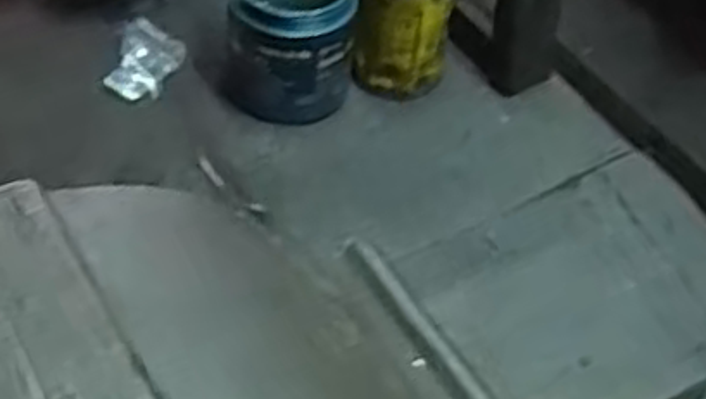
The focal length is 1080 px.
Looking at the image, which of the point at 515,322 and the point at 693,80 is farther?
the point at 693,80

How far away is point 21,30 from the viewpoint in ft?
2.903

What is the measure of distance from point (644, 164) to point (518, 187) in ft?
0.336

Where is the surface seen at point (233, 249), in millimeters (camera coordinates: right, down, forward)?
(-46, 20, 421)

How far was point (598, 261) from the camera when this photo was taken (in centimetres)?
55.9

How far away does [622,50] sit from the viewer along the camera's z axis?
1197mm

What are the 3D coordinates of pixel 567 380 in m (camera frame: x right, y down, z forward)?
(0.099, 0.083, 0.506)

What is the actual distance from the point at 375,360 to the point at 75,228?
12.8 cm

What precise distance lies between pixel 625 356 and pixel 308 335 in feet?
0.595

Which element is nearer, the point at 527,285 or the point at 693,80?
the point at 527,285

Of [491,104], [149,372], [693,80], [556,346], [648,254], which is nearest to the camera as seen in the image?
[149,372]

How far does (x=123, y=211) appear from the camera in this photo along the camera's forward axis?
0.409 metres

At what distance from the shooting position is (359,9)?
0.784 metres

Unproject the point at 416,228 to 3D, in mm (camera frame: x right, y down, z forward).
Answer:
(45, 21, 769)

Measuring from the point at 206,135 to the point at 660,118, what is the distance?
0.563 meters

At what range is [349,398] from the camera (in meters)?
0.392

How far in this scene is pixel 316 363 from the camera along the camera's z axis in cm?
39.6

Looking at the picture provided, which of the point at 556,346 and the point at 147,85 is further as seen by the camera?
the point at 147,85

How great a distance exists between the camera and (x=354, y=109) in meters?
0.837

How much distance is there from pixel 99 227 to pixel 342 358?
0.104 metres

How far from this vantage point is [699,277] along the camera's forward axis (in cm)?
76.6

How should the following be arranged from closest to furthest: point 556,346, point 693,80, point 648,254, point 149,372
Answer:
point 149,372 < point 556,346 < point 648,254 < point 693,80

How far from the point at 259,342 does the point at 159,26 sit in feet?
1.828
